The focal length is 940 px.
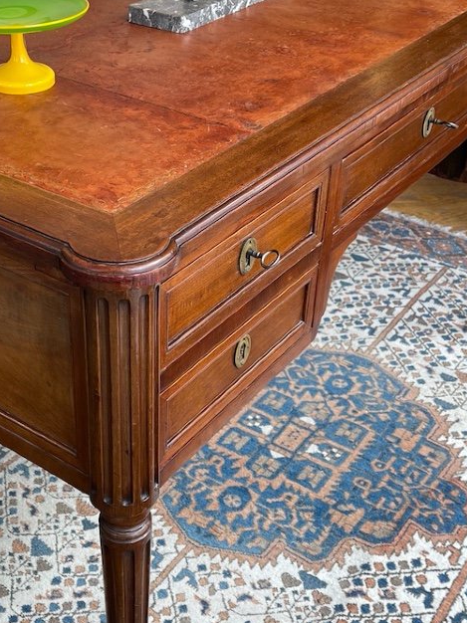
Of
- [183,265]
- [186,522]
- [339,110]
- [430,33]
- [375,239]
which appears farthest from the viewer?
[375,239]

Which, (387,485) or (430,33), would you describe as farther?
(387,485)

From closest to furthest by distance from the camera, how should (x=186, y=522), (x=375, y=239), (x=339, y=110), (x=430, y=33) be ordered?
1. (x=339, y=110)
2. (x=430, y=33)
3. (x=186, y=522)
4. (x=375, y=239)

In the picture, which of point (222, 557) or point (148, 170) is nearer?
point (148, 170)

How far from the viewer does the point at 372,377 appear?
2521mm

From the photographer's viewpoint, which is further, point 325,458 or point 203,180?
point 325,458

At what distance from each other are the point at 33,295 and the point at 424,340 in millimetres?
1761

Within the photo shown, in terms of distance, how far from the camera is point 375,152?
1547 millimetres

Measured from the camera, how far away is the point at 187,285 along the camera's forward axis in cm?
114

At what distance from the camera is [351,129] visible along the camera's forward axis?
134 cm

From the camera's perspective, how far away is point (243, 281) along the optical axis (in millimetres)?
1270

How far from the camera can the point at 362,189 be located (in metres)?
1.56

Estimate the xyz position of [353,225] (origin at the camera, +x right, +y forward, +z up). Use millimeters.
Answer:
(198, 1562, 143)

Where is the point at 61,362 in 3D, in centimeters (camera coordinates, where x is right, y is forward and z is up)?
(-21, 114, -6)

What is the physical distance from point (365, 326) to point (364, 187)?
47.3 inches

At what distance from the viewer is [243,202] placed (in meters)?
1.14

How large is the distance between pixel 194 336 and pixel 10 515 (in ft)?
3.34

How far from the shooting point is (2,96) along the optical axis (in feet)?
4.44

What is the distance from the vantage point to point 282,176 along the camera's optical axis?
1205mm

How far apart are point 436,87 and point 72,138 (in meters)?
0.73

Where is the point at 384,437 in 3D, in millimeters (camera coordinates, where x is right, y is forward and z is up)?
(363, 2322, -303)

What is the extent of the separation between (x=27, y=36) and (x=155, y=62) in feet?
0.91

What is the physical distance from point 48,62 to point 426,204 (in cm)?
226
